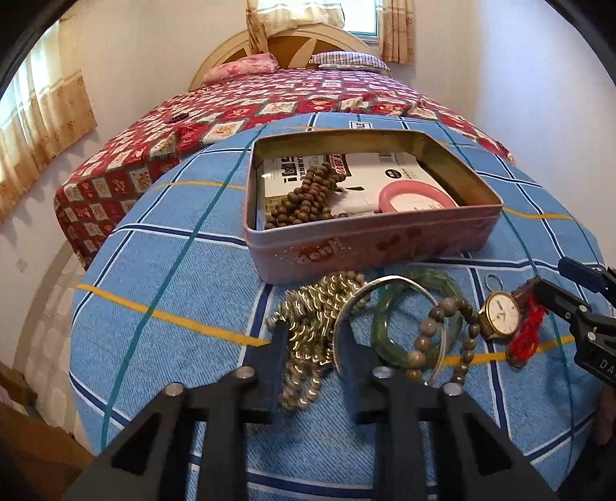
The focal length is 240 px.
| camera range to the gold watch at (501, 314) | 5 in |
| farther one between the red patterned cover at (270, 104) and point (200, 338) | The red patterned cover at (270, 104) |
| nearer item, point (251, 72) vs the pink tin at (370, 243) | The pink tin at (370, 243) |
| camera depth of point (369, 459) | 3 in |
